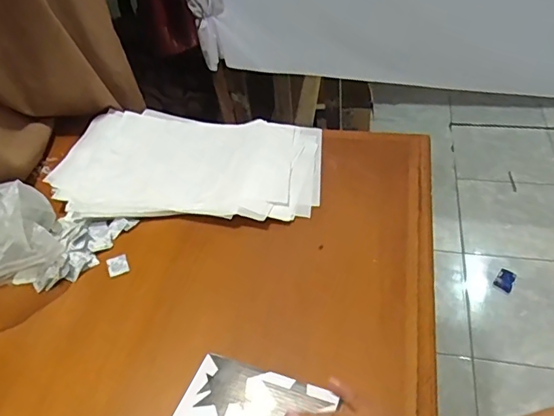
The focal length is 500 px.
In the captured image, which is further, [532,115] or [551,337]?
[532,115]

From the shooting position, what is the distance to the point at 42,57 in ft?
2.79

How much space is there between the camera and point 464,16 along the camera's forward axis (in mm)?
1046

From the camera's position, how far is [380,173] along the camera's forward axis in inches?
32.88

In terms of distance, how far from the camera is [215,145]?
0.90 metres

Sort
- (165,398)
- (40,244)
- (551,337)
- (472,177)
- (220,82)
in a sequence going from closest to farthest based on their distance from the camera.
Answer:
1. (165,398)
2. (40,244)
3. (220,82)
4. (551,337)
5. (472,177)

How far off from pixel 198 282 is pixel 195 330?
0.243 ft

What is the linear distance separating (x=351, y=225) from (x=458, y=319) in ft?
2.87

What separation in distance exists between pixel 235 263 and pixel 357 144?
33.3 centimetres

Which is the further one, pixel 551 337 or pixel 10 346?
pixel 551 337

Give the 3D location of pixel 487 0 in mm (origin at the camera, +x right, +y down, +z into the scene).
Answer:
(410, -403, 968)

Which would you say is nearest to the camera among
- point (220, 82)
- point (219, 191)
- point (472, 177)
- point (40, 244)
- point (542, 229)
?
point (40, 244)

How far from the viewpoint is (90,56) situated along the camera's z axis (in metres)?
0.93

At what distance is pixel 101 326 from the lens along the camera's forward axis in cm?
66.7

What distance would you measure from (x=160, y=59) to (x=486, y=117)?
137.3 centimetres

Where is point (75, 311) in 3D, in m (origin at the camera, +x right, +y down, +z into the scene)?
(-0.277, 0.141, 0.682)

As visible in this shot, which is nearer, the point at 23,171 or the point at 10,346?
the point at 10,346

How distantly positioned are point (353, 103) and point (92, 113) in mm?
1285

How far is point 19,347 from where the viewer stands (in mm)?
639

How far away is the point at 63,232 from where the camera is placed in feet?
2.56

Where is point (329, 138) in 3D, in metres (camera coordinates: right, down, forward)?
(0.097, -0.128, 0.913)

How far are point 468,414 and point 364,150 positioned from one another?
84.0cm

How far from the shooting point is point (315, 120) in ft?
6.28
